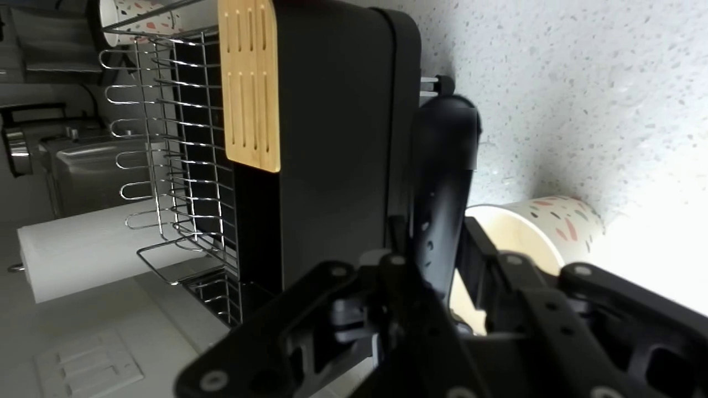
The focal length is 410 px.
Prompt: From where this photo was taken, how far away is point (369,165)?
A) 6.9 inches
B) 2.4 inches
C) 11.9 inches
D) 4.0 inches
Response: C) 11.9 inches

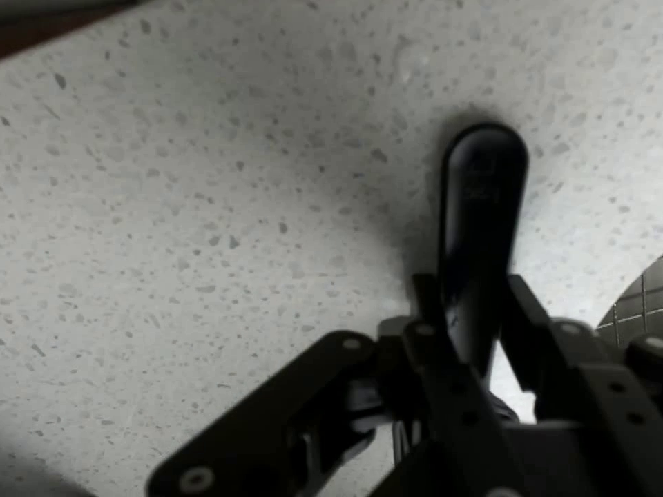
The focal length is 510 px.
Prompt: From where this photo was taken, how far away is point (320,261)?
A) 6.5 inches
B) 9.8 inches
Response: A) 6.5 inches

